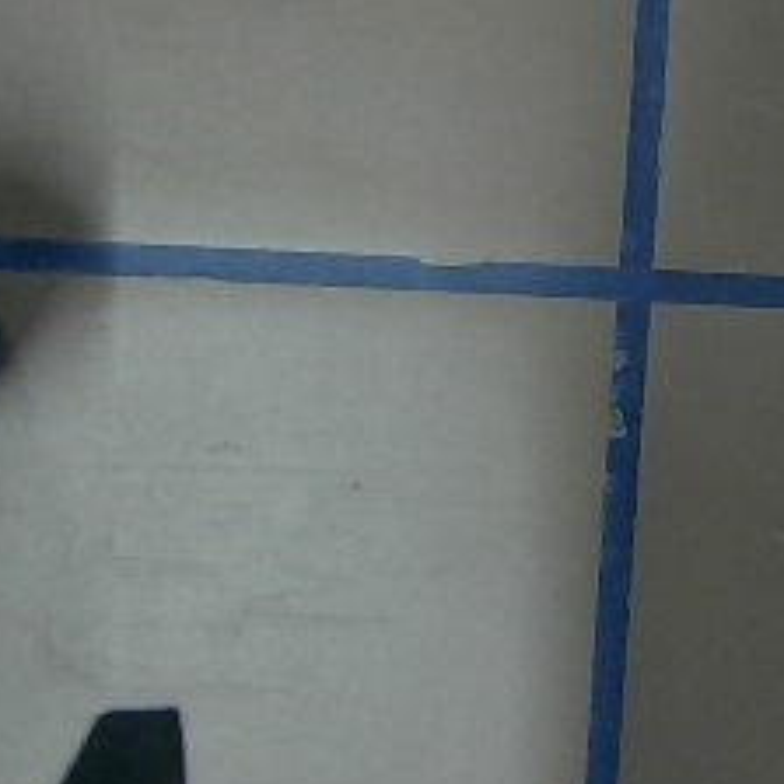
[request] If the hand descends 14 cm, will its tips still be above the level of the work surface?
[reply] Yes
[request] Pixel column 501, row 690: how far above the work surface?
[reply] Approx. 0.0 cm
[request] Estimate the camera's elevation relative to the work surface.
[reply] Approx. 47.9 cm
